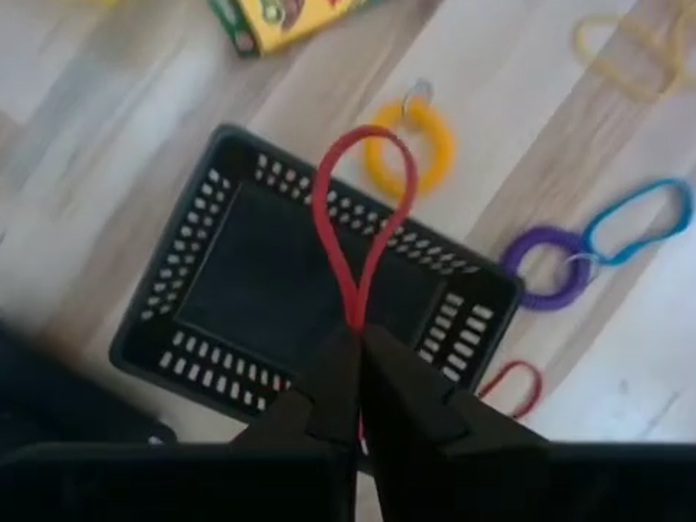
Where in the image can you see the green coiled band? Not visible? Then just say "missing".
missing
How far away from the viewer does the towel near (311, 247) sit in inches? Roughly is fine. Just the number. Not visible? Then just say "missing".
missing
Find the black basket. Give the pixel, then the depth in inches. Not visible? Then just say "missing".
(221, 231), 9 inches
